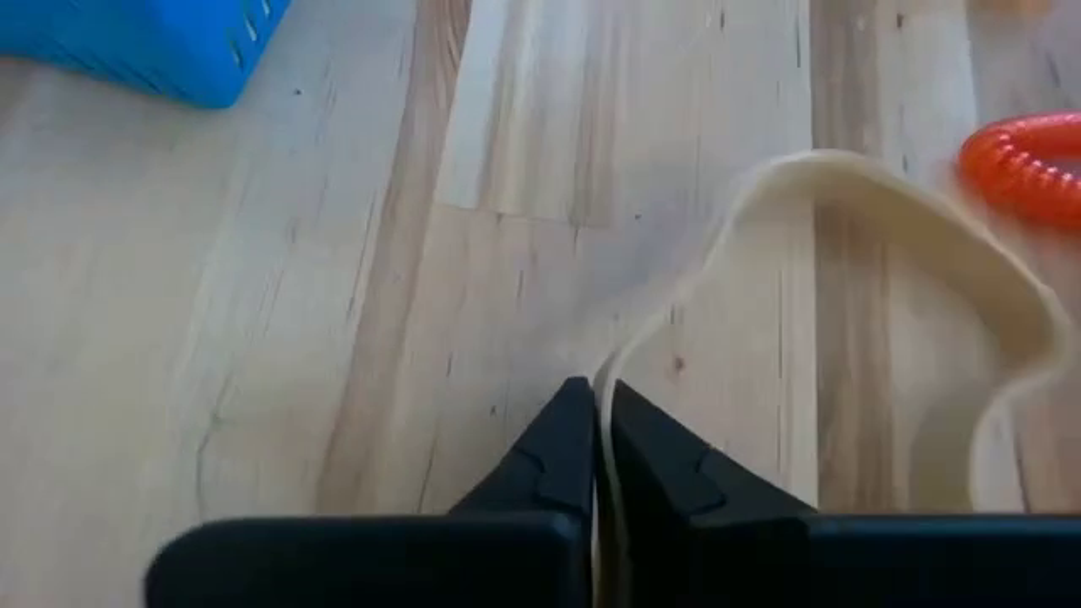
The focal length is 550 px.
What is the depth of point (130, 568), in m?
0.095
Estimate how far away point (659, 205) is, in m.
0.122
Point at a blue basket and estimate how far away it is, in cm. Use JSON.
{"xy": [174, 48], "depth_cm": 10.3}
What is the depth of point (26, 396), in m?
0.100
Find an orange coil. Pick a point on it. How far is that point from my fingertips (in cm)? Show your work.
Where the fingertips would meet: at (606, 395), depth ≈ 10.9 cm
Orange coil: at (1026, 186), depth ≈ 12.7 cm
Forward = object depth - fingertip depth = 12.7 - 10.9 = 1.8 cm
Right of the fingertips ≈ 10.0 cm
Down from the fingertips ≈ -4.6 cm
Straight-line distance = √(forward² + right² + down²) = √(1.8² + 10.0² + (-4.6)²) = 11.2 cm
